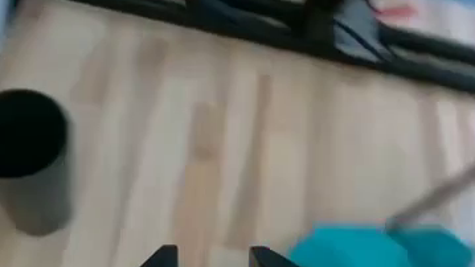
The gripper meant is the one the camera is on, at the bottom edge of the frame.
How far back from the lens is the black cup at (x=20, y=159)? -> Roughly 366 mm.
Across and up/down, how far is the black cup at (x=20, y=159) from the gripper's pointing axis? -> Left 149 mm, down 47 mm.
